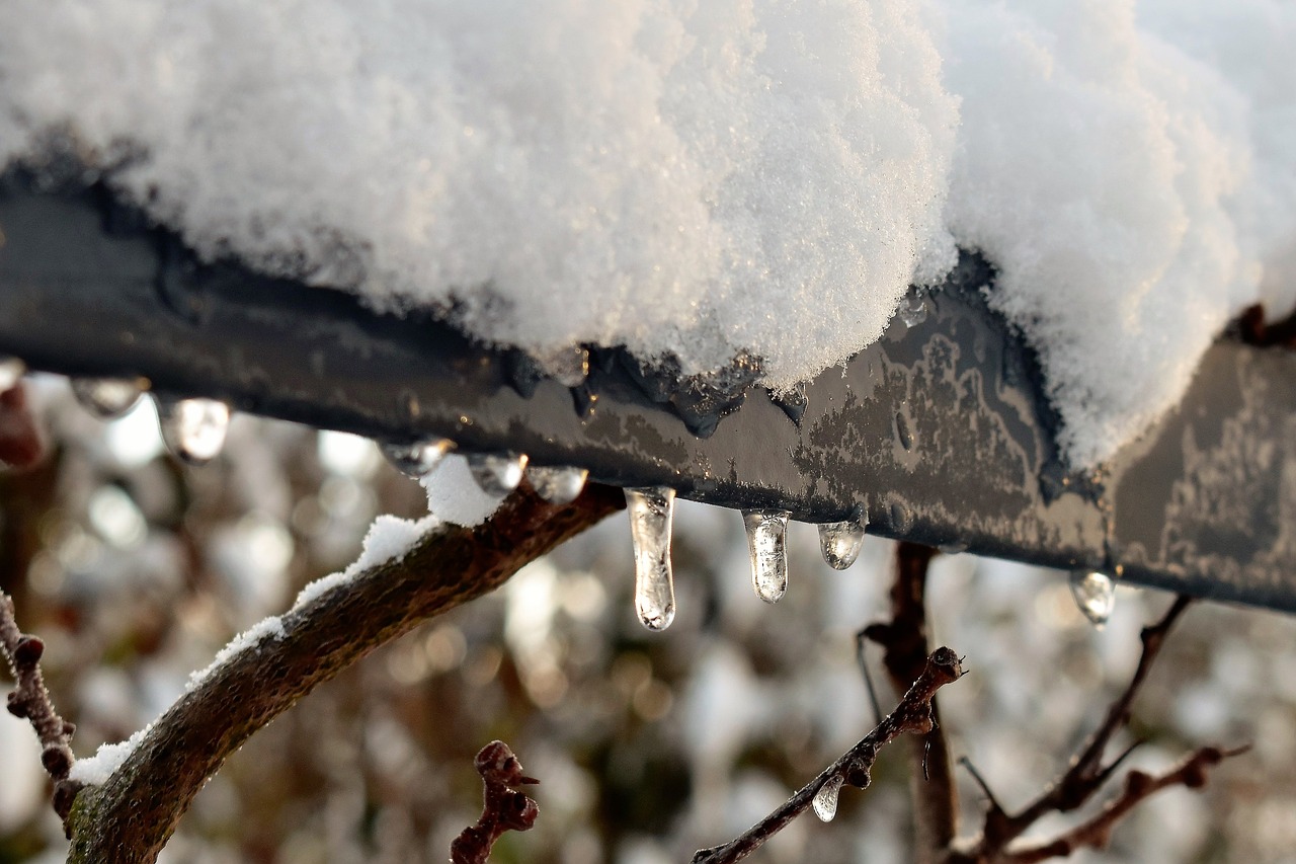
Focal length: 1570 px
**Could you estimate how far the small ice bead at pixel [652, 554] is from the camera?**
The small ice bead at pixel [652, 554] sits about 26.4 cm away.

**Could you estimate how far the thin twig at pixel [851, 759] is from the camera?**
The thin twig at pixel [851, 759] sits about 29.1 cm away.

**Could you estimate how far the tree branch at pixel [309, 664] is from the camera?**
The tree branch at pixel [309, 664] sits about 30.7 cm away.

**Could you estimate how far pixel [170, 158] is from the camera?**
Pixel [170, 158] sits about 20.2 cm away.

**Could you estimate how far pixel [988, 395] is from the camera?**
Pixel [988, 395] sits about 29.5 cm away.

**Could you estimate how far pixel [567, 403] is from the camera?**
Pixel [567, 403] sits about 23.2 cm away.

